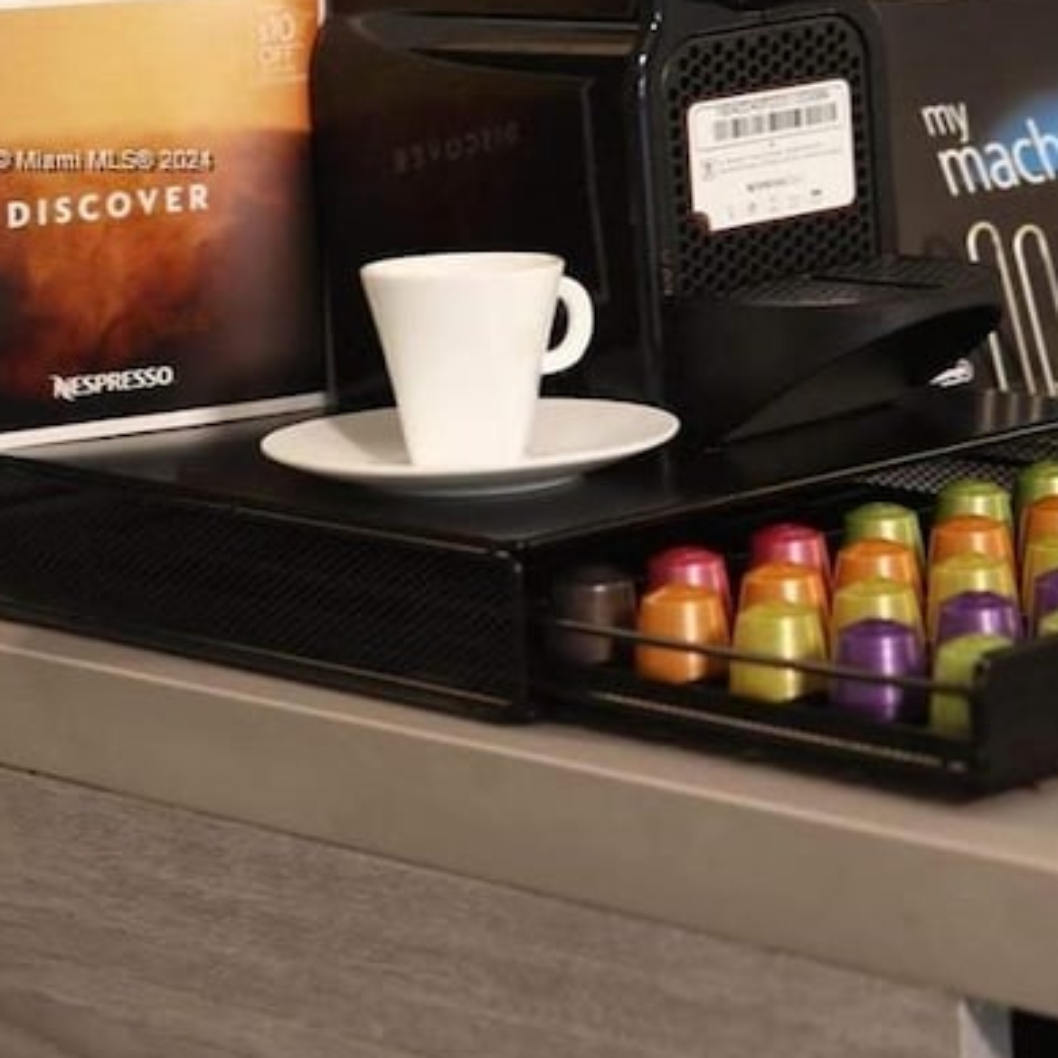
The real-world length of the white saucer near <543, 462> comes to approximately 0.13 m.
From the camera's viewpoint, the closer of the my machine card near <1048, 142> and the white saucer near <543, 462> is the white saucer.
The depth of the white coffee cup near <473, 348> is 1.73 m.
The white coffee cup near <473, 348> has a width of 0.07 m.
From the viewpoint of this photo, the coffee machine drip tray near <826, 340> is 1.80 m away.
